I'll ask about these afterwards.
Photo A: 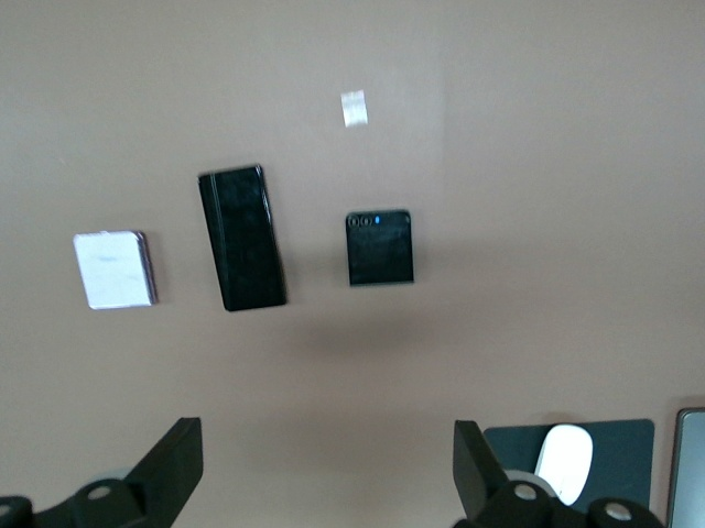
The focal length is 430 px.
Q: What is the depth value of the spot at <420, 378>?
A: 51 cm
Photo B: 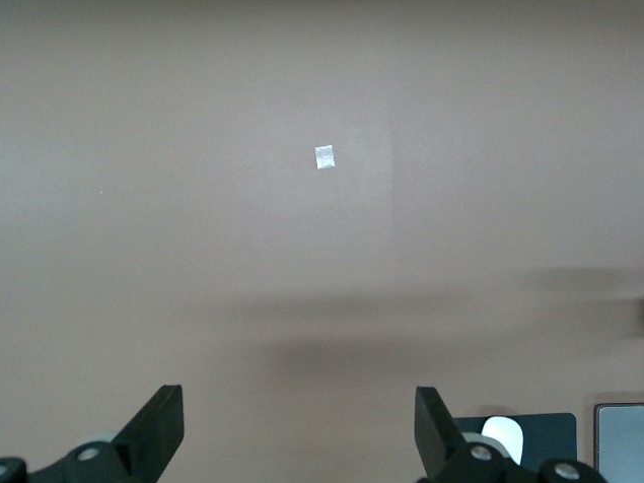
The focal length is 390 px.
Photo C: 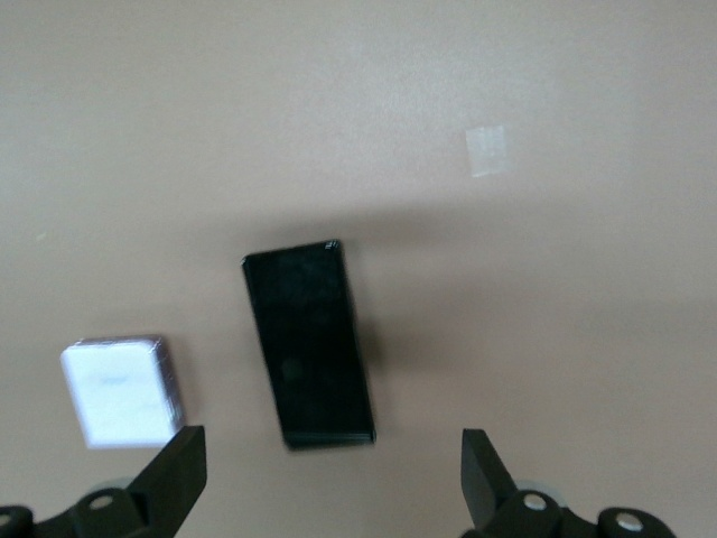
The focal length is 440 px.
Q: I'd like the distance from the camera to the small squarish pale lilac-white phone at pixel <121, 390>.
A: 33 cm
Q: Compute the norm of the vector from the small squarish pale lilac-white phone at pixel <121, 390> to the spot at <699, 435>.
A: 44 cm
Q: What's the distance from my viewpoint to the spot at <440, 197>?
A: 29 cm
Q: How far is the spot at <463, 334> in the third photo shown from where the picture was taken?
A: 31 cm
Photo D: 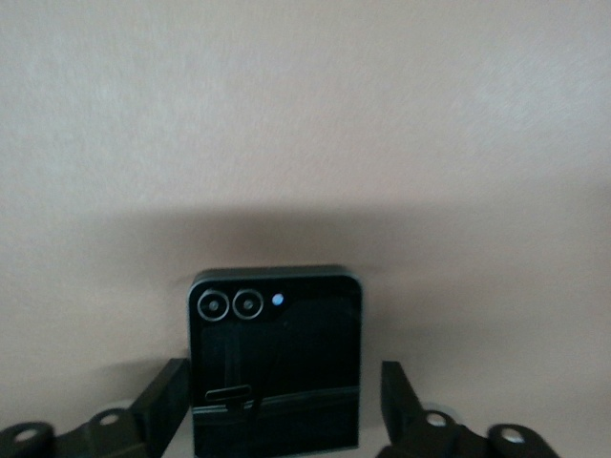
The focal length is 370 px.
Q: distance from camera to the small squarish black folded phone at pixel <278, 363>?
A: 15 cm
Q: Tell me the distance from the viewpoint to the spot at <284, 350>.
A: 15 cm
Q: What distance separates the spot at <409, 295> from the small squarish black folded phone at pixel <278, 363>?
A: 7 cm
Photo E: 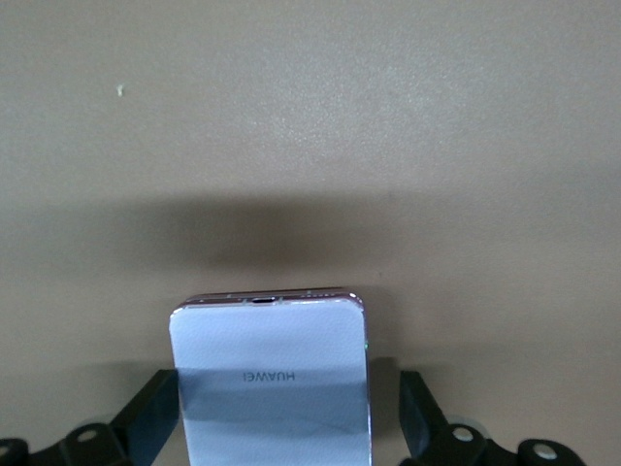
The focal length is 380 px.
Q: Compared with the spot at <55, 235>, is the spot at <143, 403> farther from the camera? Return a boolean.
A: False
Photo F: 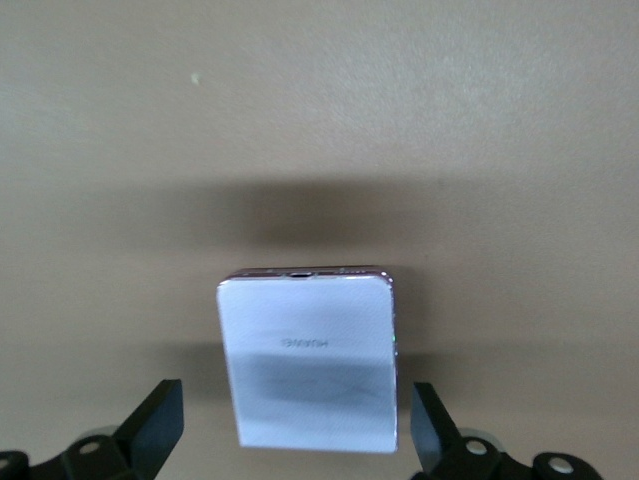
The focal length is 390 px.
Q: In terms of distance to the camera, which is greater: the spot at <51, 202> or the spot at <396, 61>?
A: The spot at <51, 202>
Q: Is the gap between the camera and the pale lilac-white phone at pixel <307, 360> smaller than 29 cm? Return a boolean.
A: True
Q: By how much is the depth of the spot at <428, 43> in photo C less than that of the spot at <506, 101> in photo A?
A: 17 cm
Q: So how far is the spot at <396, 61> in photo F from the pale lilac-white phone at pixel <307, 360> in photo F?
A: 13 cm
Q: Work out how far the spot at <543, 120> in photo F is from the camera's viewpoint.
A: 15 cm
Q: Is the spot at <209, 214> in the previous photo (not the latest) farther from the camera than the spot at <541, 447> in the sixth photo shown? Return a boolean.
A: False
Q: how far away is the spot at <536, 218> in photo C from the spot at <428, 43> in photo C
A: 13 cm
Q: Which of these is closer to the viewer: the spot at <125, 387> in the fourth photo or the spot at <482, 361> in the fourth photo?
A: The spot at <125, 387> in the fourth photo
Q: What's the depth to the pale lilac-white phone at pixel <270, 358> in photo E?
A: 14 cm
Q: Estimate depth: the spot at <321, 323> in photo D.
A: 15 cm
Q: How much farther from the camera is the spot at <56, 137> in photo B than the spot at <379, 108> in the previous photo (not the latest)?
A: 42 cm
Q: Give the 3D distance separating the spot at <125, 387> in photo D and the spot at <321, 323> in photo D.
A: 9 cm
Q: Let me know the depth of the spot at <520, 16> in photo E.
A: 14 cm
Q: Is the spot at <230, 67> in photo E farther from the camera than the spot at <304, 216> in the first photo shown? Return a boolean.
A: False
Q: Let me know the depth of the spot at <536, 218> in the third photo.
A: 29 cm
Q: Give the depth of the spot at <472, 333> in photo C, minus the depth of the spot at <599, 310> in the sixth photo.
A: 15 cm
